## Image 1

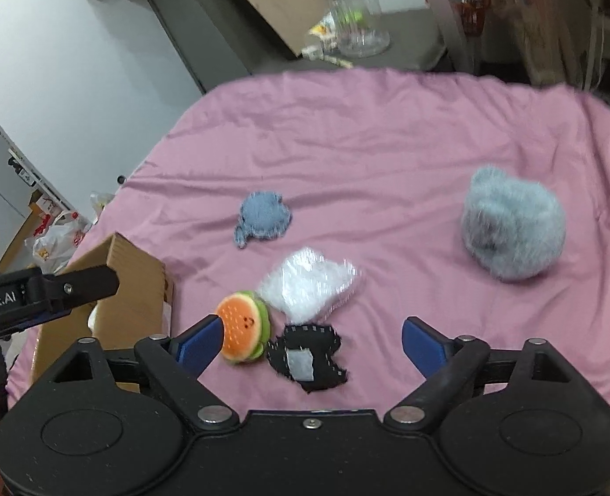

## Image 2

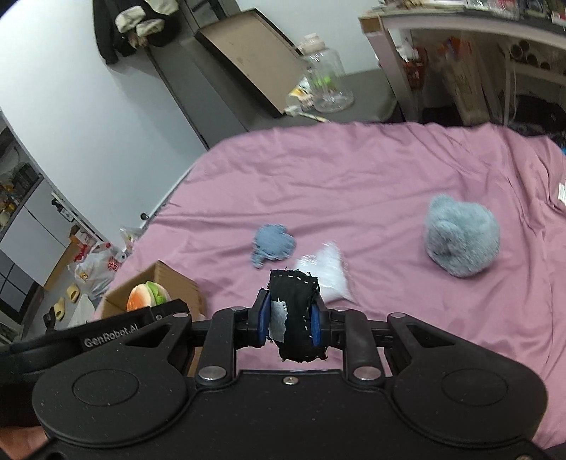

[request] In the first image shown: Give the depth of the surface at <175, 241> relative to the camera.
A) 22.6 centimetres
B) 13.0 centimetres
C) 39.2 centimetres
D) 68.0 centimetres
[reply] C) 39.2 centimetres
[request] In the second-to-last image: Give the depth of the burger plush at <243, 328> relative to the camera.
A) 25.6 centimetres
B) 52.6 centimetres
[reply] A) 25.6 centimetres
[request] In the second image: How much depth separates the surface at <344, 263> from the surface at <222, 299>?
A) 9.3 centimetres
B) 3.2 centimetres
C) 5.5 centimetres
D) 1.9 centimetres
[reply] C) 5.5 centimetres
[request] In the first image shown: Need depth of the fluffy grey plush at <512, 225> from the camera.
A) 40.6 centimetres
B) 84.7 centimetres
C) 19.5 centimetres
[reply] C) 19.5 centimetres
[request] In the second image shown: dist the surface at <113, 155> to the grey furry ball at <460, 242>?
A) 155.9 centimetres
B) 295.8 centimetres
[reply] A) 155.9 centimetres
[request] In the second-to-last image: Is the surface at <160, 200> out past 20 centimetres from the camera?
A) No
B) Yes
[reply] B) Yes
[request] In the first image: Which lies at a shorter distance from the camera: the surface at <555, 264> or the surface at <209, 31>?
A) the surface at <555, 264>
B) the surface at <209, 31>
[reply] A) the surface at <555, 264>
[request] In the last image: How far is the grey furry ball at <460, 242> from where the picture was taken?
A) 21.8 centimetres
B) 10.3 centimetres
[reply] A) 21.8 centimetres
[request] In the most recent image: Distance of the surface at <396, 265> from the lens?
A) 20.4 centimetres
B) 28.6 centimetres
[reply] B) 28.6 centimetres
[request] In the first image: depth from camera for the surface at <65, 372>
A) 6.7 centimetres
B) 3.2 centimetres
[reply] A) 6.7 centimetres
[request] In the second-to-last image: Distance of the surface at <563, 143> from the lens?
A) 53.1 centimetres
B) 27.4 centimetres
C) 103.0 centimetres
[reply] B) 27.4 centimetres
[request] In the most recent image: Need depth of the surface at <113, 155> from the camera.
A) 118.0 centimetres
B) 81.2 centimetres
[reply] A) 118.0 centimetres
